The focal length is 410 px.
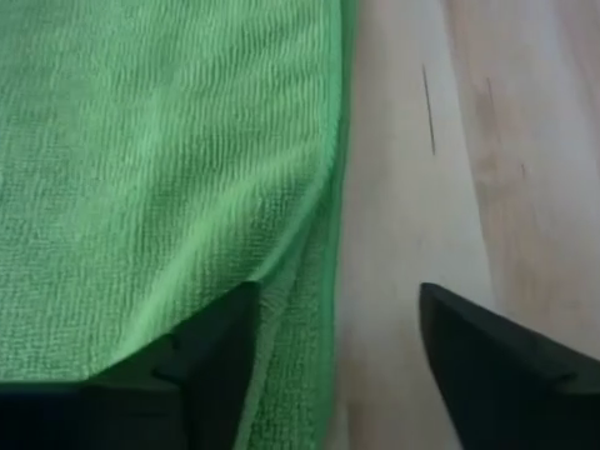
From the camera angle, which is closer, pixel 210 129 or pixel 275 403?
pixel 275 403

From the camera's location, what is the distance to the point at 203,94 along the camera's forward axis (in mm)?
138

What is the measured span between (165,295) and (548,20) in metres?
0.178

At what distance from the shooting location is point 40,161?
0.127 m

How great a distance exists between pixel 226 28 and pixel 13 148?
0.269ft

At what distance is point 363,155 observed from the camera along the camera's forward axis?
0.138m

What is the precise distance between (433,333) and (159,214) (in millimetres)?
82

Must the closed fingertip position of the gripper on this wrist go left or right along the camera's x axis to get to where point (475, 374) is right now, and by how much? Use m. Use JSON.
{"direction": "right", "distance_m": 0.021}

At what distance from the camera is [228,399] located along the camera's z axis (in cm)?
6.8

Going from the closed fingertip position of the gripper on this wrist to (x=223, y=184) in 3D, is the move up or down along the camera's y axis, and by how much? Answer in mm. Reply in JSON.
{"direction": "up", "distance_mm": 32}

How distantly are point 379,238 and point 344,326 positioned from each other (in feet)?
0.100

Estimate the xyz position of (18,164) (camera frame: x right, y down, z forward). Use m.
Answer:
(-0.088, -0.019, 0.126)

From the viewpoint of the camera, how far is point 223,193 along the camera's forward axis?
0.122 meters

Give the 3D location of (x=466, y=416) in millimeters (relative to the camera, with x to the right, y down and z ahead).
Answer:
(32, 37, 77)

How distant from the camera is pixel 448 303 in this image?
0.295 ft

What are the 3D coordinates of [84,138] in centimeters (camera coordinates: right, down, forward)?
(-7.0, -2.8, 13.2)

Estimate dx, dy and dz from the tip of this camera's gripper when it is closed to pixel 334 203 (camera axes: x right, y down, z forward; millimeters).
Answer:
(0, -27, 15)

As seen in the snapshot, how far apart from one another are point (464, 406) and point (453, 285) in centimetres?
5.0

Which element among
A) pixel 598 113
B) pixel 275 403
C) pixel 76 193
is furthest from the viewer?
pixel 598 113

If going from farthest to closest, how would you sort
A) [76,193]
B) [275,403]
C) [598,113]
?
[598,113], [76,193], [275,403]

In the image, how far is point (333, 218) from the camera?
0.402 ft

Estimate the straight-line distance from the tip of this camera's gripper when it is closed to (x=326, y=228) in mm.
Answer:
22

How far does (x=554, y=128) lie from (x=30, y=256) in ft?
0.581

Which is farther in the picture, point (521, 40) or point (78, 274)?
point (521, 40)

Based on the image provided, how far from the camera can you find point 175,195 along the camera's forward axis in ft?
0.402

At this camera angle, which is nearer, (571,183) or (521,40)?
(571,183)

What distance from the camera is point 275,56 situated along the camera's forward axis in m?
0.144
